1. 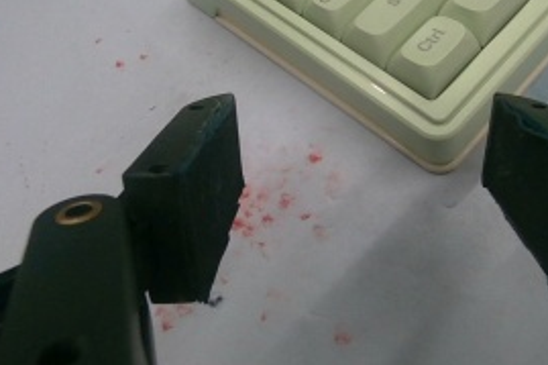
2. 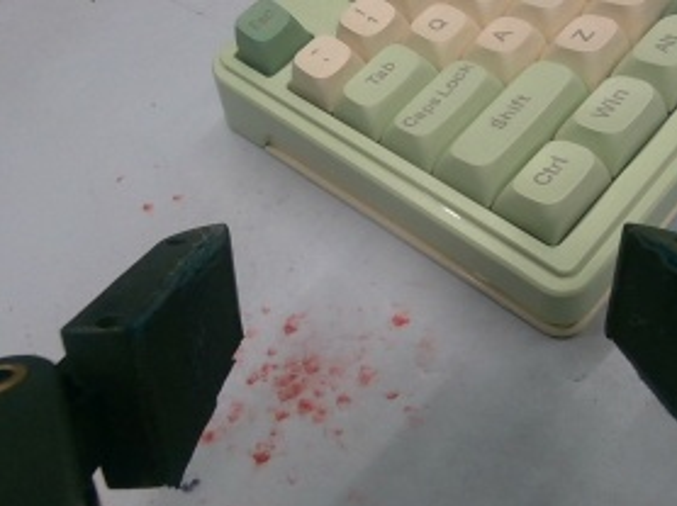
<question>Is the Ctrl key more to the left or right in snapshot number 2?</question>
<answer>right</answer>
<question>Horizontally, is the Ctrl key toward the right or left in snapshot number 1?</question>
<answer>right</answer>
